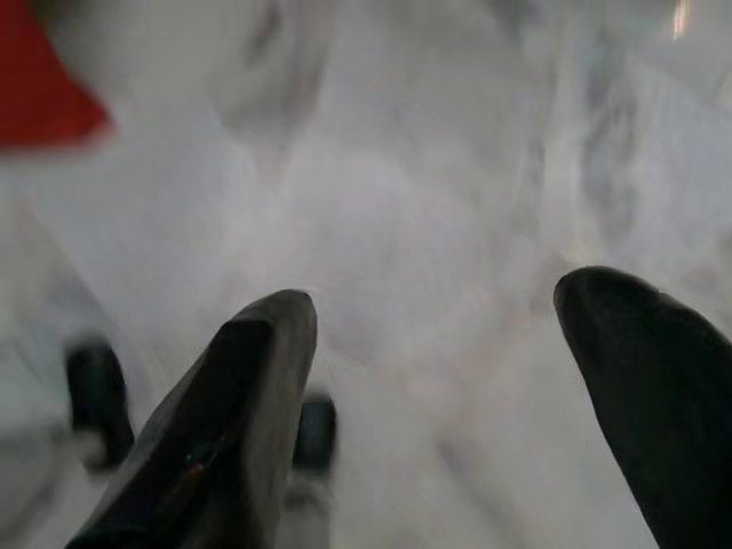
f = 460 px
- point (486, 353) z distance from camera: 0.666 m
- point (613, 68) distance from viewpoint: 0.705 m
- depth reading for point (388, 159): 0.670 m
